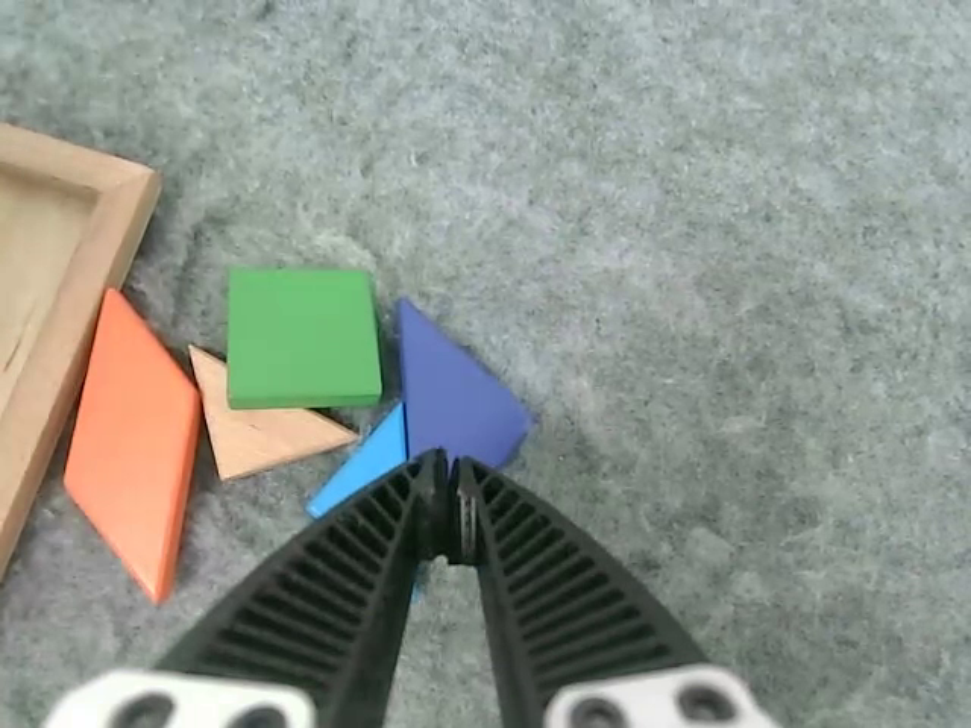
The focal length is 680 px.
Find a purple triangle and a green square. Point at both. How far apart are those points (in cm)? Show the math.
Purple triangle: pixel (460, 410), depth ≈ 17.4 cm
Green square: pixel (301, 322), depth ≈ 16.7 cm
Offset in the image plane ≈ 4.4 cm
Depth offset = 17.4 - 16.7 = 0.7 cm
Total distance = sqrt(offset in the image plane^2 + depth offset^2) = sqrt(4.4^2 + 0.7^2) = 4.5 cm
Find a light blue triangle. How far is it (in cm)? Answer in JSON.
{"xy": [383, 451], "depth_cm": 16.8}
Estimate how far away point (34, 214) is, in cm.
17.0
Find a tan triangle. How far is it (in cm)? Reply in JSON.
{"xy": [254, 440], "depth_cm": 16.4}
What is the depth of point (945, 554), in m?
0.195
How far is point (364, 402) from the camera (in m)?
0.169
